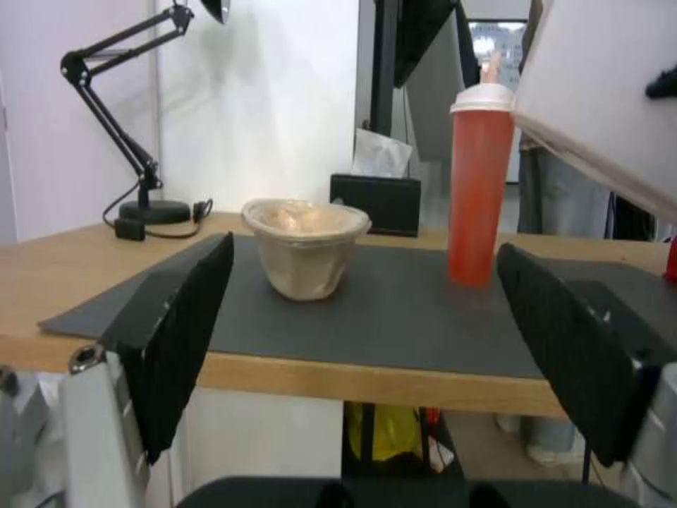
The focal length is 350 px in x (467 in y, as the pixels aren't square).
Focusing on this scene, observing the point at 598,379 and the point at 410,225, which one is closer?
the point at 598,379

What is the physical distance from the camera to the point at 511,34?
2573 millimetres

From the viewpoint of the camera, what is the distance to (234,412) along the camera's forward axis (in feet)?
3.381

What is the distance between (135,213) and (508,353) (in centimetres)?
72.1

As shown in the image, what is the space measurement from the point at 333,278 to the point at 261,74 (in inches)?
25.57

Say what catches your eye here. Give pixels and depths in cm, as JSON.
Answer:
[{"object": "tall red cup", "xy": [479, 190], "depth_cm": 42.9}]

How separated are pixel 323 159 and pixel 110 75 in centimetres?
56.4

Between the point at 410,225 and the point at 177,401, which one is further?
the point at 410,225

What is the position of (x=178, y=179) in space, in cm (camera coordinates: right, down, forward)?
(-42.9, -15.7, 93.2)

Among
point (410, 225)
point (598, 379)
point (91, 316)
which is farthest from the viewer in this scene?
point (410, 225)

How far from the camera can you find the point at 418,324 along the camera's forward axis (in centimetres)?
35.4

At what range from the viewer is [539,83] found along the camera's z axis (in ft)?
0.894

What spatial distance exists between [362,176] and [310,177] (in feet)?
0.660

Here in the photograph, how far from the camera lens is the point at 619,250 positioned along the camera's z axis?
0.730 meters

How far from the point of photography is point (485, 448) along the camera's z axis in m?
1.460

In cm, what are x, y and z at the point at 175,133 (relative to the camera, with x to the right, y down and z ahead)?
(-43.1, -24.7, 91.6)

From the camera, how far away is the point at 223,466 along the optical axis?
106.1 centimetres

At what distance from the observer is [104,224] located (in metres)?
0.684
